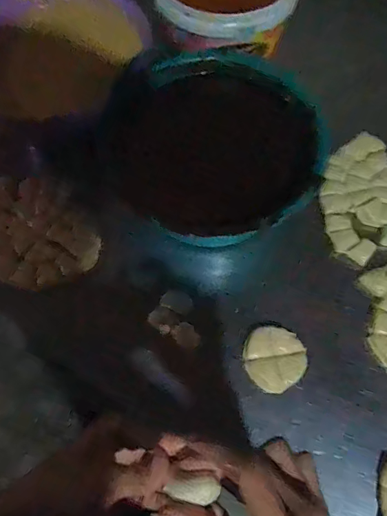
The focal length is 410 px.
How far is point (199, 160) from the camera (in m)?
0.54
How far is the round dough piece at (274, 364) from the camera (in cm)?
55.2
